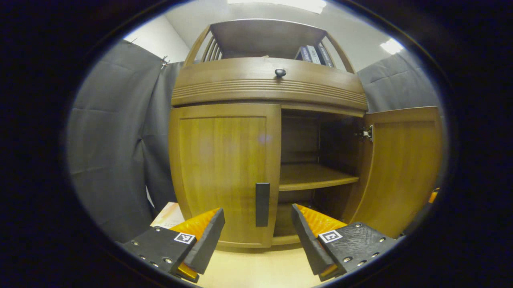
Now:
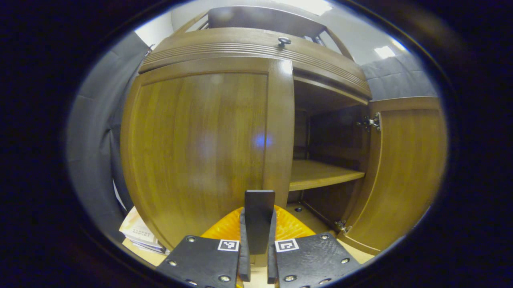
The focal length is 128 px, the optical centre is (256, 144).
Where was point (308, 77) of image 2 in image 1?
[301, 103]
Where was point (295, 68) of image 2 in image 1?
[290, 99]
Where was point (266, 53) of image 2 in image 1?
[267, 88]
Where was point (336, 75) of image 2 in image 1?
[329, 95]
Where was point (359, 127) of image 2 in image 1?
[356, 137]
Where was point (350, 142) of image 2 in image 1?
[349, 150]
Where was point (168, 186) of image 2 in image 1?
[206, 185]
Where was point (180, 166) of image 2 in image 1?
[215, 173]
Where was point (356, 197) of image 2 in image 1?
[352, 198]
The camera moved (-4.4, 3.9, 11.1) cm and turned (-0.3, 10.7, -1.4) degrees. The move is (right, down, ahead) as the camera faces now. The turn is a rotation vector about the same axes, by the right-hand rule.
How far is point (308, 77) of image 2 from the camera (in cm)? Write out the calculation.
Same point in image 1: (301, 103)
Lens distortion: too large to triangulate
Estimated depth ~ 21.6 cm
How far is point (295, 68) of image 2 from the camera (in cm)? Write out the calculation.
Same point in image 1: (290, 99)
Lens distortion: too large to triangulate
Estimated depth ~ 20.3 cm
